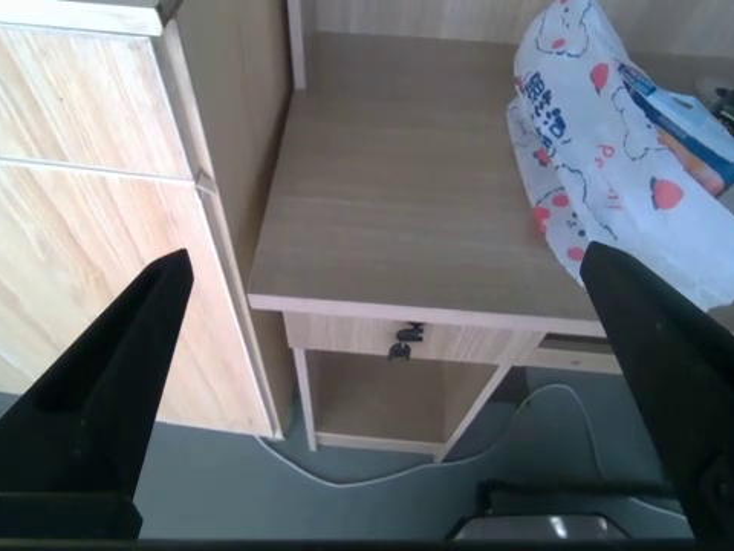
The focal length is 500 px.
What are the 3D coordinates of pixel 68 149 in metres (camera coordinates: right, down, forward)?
(-0.248, -0.105, 0.405)

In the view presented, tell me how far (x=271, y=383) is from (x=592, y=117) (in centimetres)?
60.9

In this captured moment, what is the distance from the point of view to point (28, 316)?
68.2 cm

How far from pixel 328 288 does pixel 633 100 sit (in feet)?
1.09

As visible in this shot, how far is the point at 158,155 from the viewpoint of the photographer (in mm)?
402

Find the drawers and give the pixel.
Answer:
[2,182]

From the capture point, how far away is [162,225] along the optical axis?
479 mm

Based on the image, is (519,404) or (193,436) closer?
(193,436)

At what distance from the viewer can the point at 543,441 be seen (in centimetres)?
114.5

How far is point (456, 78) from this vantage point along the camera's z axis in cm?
71.7

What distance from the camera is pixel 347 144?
2.048 feet

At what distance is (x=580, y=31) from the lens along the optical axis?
530 millimetres

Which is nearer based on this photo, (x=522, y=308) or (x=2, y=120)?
(x=2, y=120)

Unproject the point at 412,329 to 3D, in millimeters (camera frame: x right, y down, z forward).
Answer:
(46, 57, 533)

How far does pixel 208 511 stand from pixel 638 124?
1001 mm

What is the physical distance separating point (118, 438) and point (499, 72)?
2.474 ft

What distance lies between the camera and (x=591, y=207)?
511 mm

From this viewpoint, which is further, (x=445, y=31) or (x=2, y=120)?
(x=445, y=31)
